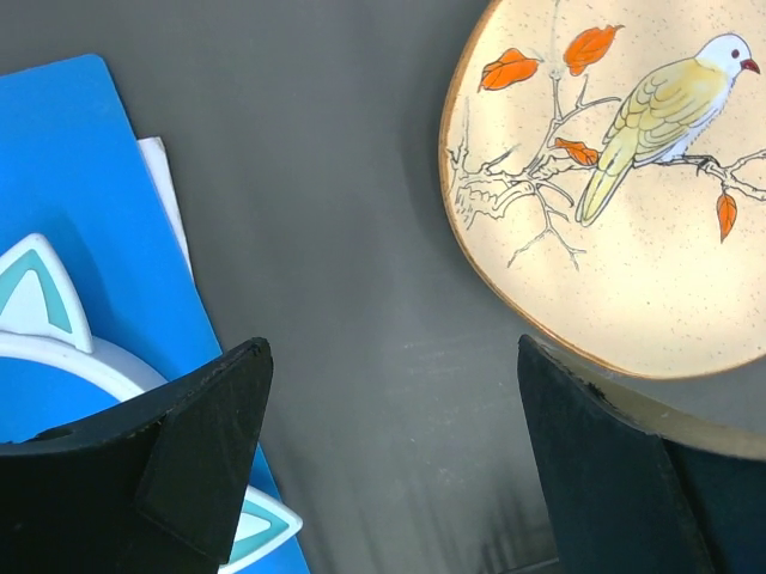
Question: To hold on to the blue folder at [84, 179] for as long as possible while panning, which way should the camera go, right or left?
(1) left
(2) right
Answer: 1

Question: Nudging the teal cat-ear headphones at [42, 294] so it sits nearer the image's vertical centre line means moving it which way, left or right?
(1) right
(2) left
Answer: 1

